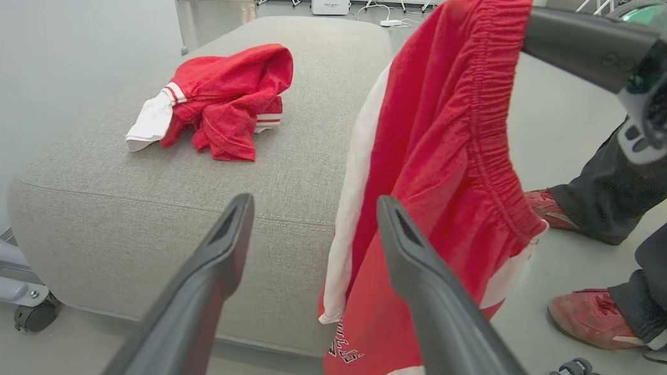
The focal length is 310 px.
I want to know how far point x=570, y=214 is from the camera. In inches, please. ~30.5 inches
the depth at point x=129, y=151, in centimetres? ~36.3 centimetres
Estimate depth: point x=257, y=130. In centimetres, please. ~40.0 centimetres
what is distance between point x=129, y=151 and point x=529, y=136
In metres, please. ~1.366 metres
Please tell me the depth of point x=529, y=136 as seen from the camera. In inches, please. ~49.8 inches
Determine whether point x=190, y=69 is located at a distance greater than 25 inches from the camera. no
